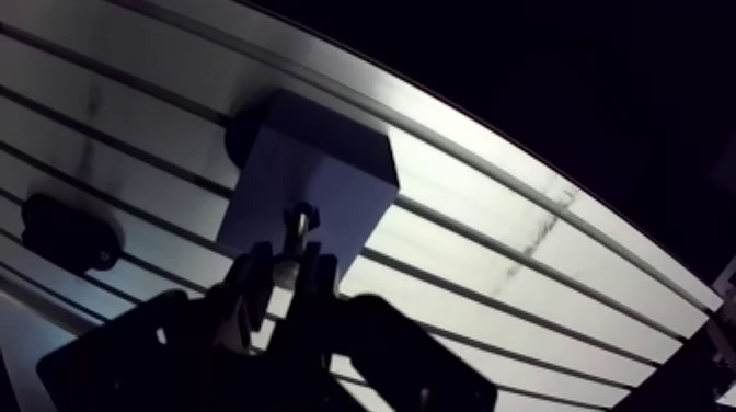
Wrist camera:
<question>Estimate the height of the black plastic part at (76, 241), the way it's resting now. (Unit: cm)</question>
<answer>2.7 cm</answer>
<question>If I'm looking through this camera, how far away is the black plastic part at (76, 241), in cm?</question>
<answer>28.6 cm</answer>
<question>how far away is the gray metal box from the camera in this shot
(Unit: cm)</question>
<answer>19.5 cm</answer>
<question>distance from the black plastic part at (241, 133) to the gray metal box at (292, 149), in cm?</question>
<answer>7.1 cm</answer>
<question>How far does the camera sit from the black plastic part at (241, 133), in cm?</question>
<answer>24.8 cm</answer>
